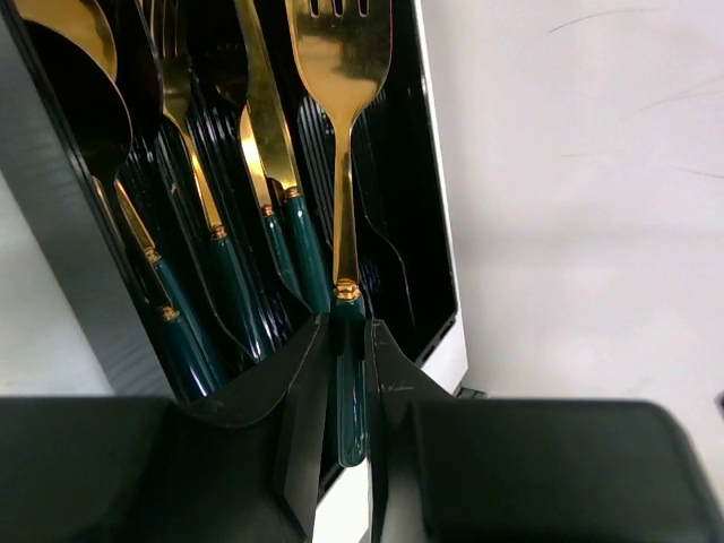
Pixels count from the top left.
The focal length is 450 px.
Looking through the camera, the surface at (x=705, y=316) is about 37 centimeters away.
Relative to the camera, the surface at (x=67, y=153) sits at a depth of 12 centimeters.
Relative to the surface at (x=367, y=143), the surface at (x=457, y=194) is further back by 14 centimeters.
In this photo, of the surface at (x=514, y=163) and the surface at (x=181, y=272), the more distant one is the surface at (x=514, y=163).
